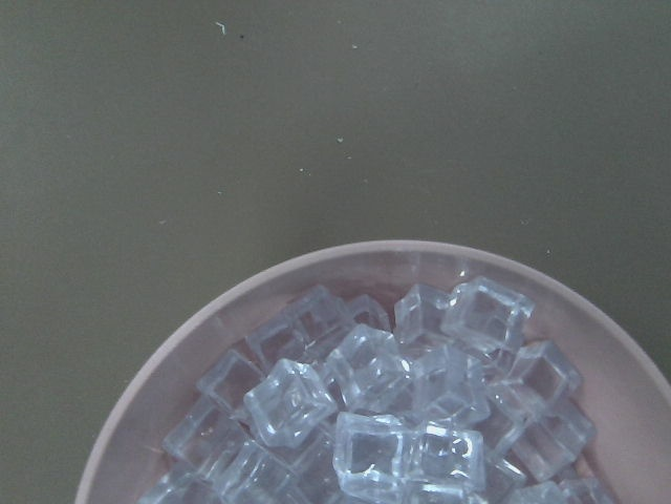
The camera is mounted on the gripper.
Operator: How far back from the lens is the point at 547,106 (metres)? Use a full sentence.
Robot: In camera coordinates, the point at 547,106 has a depth of 0.254 m.
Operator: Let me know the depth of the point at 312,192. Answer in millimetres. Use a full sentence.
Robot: Seen from the camera, the point at 312,192 lies at a depth of 249 mm.
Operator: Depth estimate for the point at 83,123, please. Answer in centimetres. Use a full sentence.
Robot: The distance between the lens and the point at 83,123 is 24.8 cm.
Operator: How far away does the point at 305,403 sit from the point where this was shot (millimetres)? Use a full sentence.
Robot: The depth of the point at 305,403 is 173 mm.
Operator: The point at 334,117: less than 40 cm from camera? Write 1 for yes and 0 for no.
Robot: 1
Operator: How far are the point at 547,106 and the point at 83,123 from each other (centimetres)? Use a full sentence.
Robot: The 3D distance between the point at 547,106 and the point at 83,123 comes to 24.0 cm.
